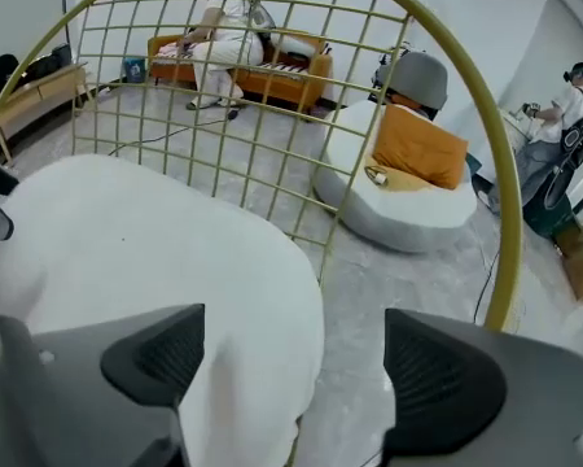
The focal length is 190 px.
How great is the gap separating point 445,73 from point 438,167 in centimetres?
55.0

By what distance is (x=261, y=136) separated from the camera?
48.17 inches

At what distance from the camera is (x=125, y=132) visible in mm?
984

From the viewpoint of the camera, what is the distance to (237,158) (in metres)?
1.033

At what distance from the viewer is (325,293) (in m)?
0.716

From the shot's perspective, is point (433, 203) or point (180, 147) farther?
point (180, 147)

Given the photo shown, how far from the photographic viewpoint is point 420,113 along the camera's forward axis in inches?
39.14

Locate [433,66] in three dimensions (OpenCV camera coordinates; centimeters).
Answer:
(77.0, -87.4, 69.4)

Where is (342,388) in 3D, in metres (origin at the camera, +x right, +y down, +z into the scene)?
(0.161, 0.495, 0.533)

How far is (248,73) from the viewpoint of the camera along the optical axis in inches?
47.80

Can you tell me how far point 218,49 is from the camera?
0.998 m

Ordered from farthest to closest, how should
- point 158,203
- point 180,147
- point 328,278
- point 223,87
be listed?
point 223,87, point 180,147, point 328,278, point 158,203

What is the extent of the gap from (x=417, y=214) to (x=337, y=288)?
0.461 m

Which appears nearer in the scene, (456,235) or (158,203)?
(158,203)

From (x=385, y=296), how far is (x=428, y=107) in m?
1.191

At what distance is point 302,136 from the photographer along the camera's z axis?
4.368 feet

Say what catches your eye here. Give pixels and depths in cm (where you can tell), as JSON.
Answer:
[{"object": "round pouf", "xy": [391, 218], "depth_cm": 74.6}, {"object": "cushion", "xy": [131, 265]}]

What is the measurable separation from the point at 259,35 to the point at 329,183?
4.494 ft
